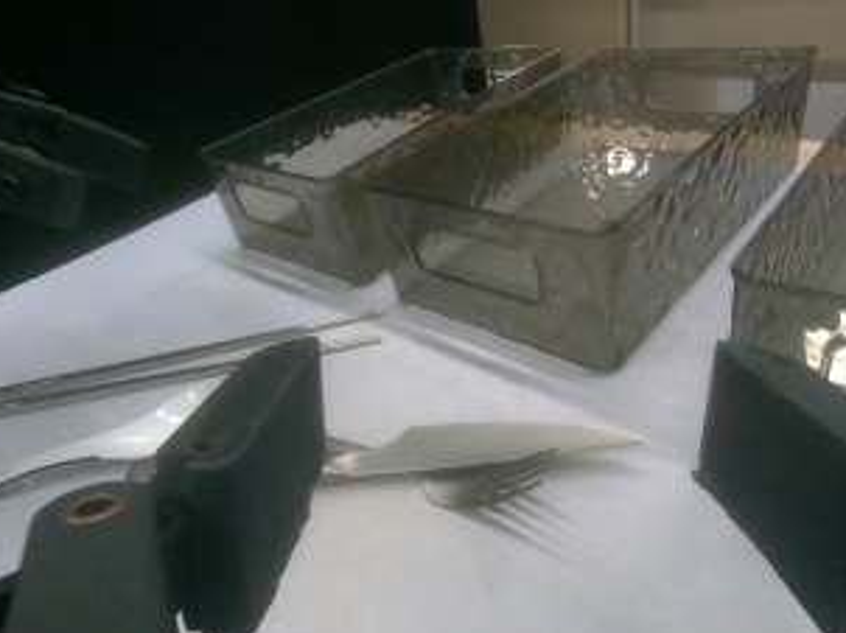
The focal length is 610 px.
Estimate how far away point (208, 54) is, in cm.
93.6
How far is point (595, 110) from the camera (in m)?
0.482
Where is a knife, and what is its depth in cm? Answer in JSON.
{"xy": [460, 443], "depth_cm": 27.0}
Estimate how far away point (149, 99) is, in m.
0.899
